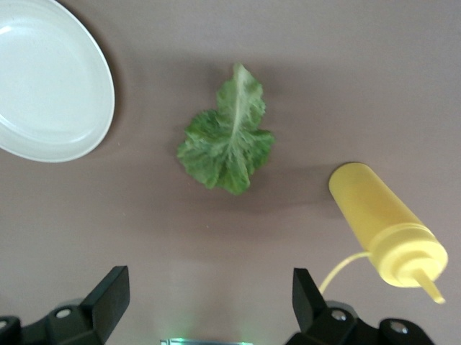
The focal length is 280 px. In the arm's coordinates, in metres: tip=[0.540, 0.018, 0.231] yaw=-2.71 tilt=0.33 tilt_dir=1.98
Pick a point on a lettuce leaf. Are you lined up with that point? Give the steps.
Lettuce leaf: pixel (227, 137)
Going straight down, the gripper lands at: (222, 146)
Error right in the picture ≈ 0.008 m
Error up in the picture ≈ 0.010 m
Picture right, in the arm's axes = (cos(yaw), sin(yaw)) = (cos(-2.71), sin(-2.71)) = (-0.908, -0.418)
Picture up, in the arm's axes = (-sin(yaw), cos(yaw)) = (0.418, -0.908)
Move = error right × picture right + error up × picture up = 0.008 × (-0.908, -0.418) + 0.010 × (0.418, -0.908) = (-0.003, -0.012) m
New position = tip + move = (0.540, 0.018) + (-0.003, -0.012) = (0.537, 0.006) m
Length of the move = √((-0.003)² + (-0.012)²) = 0.012 m
Lined up (within 0.02 m)? 0.012 < 0.02, so yes
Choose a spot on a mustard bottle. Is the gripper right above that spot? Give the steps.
Mustard bottle: pixel (385, 223)
Going straight down, the gripper lands at: (222, 146)
Error right in the picture ≈ 0.166 m
Error up in the picture ≈ -0.043 m
Picture right, in the arm's axes = (cos(yaw), sin(yaw)) = (cos(-2.71), sin(-2.71)) = (-0.908, -0.418)
Picture up, in the arm's axes = (-sin(yaw), cos(yaw)) = (0.418, -0.908)
Move = error right × picture right + error up × picture up = 0.166 × (-0.908, -0.418) + (-0.043) × (0.418, -0.908) = (-0.169, -0.030) m
New position = tip + move = (0.540, 0.018) + (-0.169, -0.030) = (0.371, -0.012) m
Length of the move = √((-0.169)² + (-0.030)²) = 0.172 m
Lined up (within 0.02 m)? 0.172 ≥ 0.02, so no
